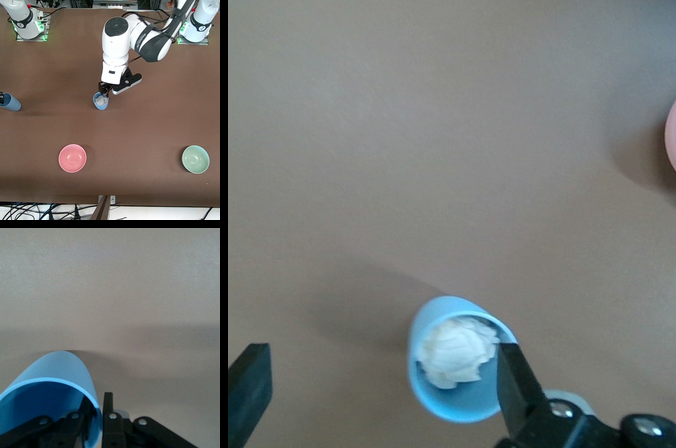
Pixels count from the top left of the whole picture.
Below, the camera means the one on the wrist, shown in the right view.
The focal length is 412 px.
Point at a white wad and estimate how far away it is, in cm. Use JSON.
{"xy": [458, 350], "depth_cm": 31.2}
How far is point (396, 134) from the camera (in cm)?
38.5
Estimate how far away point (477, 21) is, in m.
0.392
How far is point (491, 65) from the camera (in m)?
0.392
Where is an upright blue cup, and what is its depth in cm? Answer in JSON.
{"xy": [466, 403], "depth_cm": 30.4}
